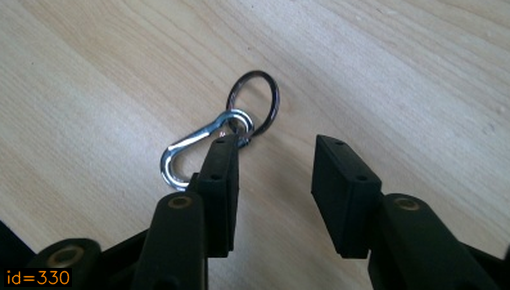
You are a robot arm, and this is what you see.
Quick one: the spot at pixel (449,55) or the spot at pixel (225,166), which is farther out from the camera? the spot at pixel (449,55)
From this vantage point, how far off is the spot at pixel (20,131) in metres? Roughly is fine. approximately 0.14 m
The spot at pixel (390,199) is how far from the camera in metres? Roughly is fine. approximately 0.07 m
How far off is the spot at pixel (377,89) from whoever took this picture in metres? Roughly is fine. approximately 0.13 m
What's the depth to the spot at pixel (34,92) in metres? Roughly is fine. approximately 0.14 m
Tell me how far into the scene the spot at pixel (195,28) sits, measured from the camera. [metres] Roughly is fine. approximately 0.14 m
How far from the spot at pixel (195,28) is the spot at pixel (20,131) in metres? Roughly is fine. approximately 0.10 m
